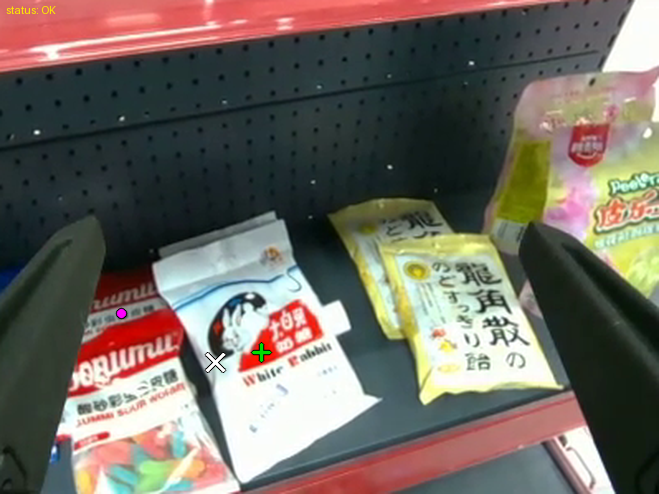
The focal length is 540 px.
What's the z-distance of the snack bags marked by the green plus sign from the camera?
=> around 48.3 cm
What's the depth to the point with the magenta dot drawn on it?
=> around 50.7 cm
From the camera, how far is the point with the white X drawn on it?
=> around 47.0 cm
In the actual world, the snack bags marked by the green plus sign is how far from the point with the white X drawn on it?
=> around 4.2 cm
